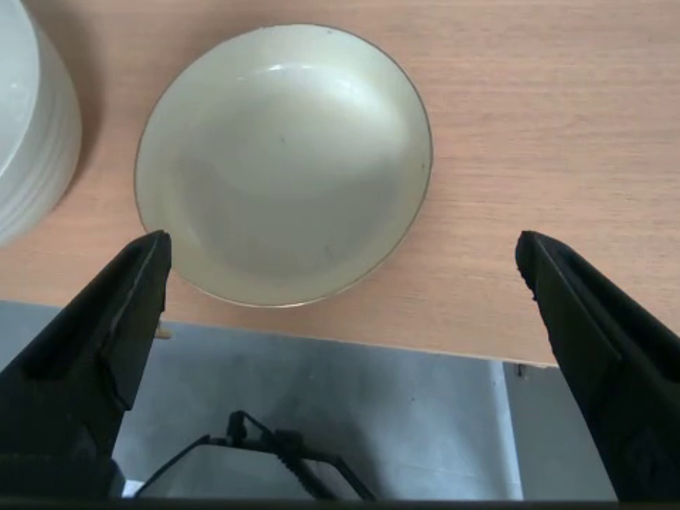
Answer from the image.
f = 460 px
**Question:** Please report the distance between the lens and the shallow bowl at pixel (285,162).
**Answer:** 9.9 inches.

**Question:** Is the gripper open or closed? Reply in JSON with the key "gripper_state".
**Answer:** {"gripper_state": "open"}

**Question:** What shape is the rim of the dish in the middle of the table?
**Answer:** Its rim is round.

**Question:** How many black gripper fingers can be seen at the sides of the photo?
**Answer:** There are two black gripper fingers.

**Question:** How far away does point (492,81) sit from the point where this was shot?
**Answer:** 10.1 inches.

